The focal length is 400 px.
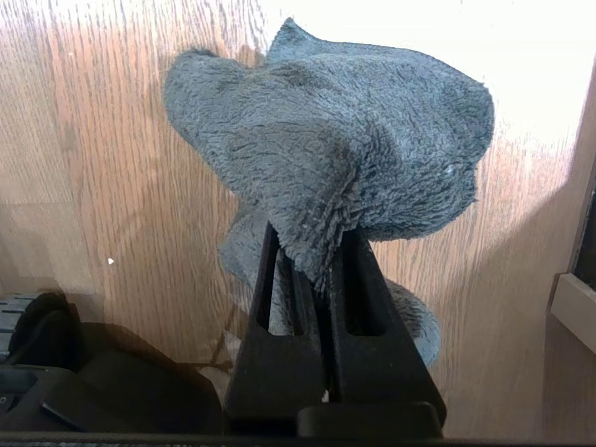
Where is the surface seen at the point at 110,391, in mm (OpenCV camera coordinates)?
(-204, 183, 422)

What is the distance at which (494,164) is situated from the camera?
48.1 centimetres

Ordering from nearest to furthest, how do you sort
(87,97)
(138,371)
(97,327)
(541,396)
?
(87,97), (138,371), (97,327), (541,396)

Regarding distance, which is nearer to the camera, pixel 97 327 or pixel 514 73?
pixel 514 73

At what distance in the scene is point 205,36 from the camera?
0.419 meters

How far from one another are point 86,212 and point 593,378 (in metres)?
0.742

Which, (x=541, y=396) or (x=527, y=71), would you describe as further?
(x=541, y=396)

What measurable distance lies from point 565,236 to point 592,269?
48mm

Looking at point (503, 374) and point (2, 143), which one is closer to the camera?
point (2, 143)

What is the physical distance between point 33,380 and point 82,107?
0.290 m

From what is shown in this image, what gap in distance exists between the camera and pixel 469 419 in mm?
614

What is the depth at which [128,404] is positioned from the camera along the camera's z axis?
41.6 cm

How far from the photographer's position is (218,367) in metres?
0.568

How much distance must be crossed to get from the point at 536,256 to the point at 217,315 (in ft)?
1.393

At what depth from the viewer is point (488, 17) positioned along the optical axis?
0.424 meters

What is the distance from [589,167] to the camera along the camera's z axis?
0.486 meters

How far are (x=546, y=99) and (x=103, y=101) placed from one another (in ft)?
1.631

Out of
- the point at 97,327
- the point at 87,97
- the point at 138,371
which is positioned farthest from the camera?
the point at 97,327

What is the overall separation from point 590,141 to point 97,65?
56.7cm

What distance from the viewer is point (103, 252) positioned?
502mm

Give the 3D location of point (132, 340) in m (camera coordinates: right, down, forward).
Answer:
(-0.234, 0.164, 0.549)

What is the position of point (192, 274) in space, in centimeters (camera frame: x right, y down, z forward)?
(-14.0, 6.6, 51.6)

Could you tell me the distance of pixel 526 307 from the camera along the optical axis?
1.808ft
